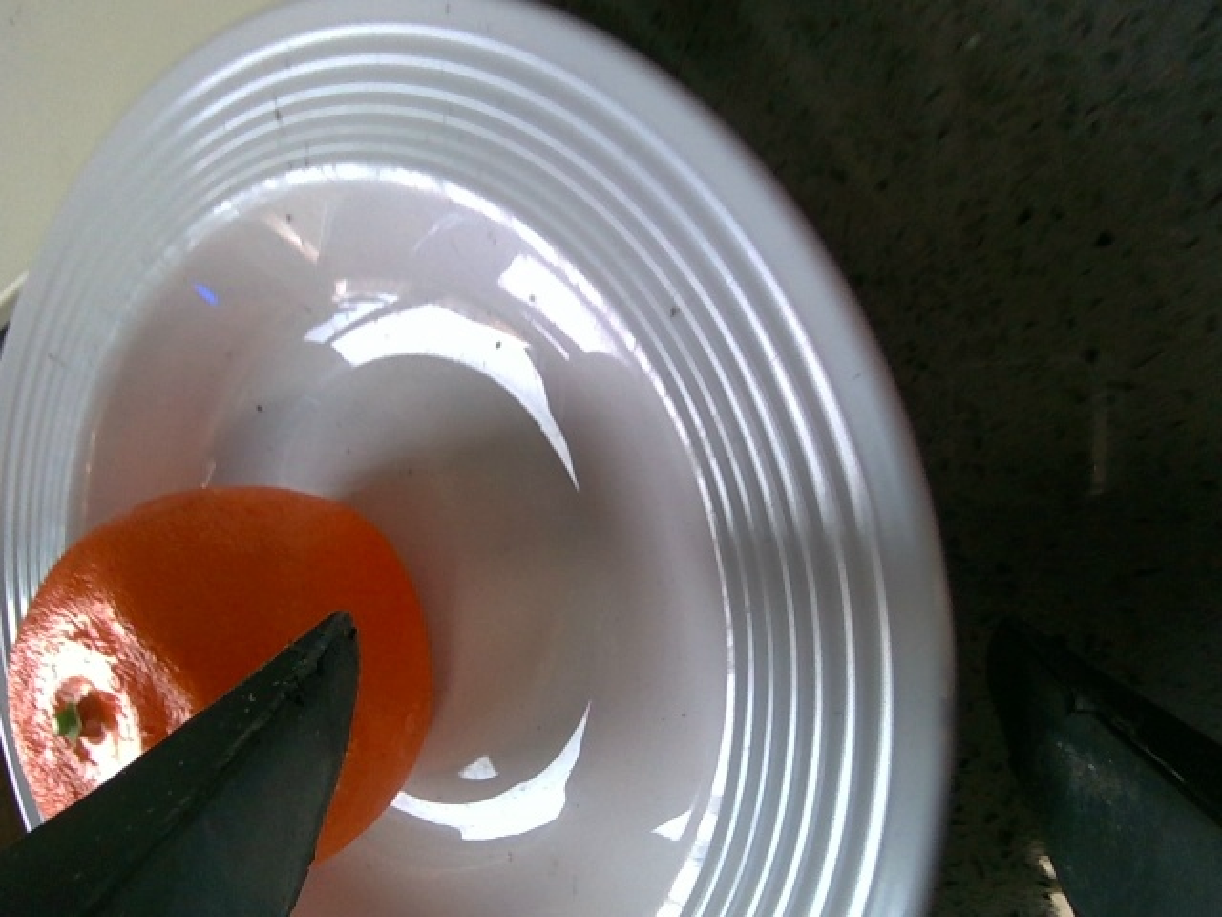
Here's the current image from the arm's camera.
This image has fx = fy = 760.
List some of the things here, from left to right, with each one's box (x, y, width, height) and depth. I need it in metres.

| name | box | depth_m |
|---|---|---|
| white plate | [0, 0, 951, 917] | 0.132 |
| orange tangerine | [8, 487, 424, 375] | 0.117 |

